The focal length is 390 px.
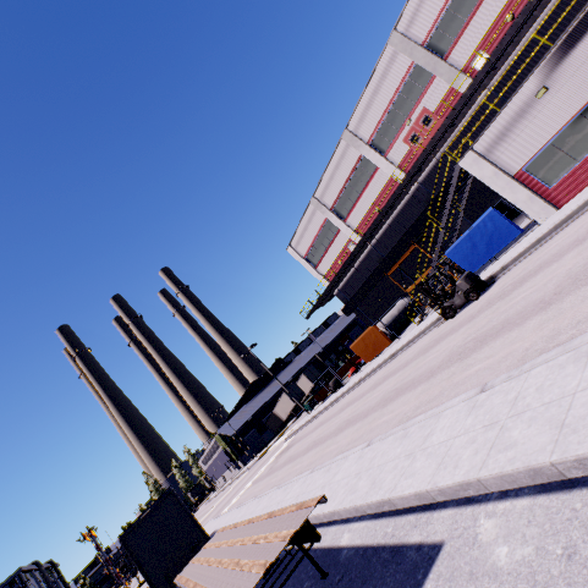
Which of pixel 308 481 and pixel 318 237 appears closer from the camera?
pixel 308 481

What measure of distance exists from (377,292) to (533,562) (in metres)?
36.9

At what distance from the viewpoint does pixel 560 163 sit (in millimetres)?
18697

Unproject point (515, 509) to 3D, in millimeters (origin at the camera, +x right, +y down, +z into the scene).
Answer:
(2892, 2819, 5708)

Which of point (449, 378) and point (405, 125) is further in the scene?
point (405, 125)

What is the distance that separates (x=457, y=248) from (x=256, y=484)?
979 inches

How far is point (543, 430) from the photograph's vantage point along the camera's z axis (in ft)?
18.5

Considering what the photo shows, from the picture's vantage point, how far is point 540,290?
12.1 metres

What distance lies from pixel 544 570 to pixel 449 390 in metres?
7.09

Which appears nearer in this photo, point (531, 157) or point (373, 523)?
point (373, 523)

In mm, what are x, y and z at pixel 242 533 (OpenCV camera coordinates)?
(-1306, 5820, 9893)

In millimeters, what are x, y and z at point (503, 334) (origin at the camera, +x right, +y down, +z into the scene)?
(5753, 1060, 11643)

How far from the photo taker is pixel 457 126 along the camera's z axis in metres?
27.8

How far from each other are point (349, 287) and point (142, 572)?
1282 inches

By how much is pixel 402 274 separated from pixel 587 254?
26.3 meters

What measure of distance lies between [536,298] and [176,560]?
15.9m

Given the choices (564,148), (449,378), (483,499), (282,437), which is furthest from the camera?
(282,437)

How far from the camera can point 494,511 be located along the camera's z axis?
602 cm

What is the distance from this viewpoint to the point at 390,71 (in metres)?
28.5

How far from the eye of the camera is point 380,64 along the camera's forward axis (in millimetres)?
28671

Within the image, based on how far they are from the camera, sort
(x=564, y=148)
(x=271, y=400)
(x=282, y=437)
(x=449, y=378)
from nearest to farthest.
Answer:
(x=449, y=378)
(x=564, y=148)
(x=282, y=437)
(x=271, y=400)

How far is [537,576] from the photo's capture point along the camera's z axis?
4.58 meters

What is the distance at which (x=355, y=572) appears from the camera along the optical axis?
7859mm
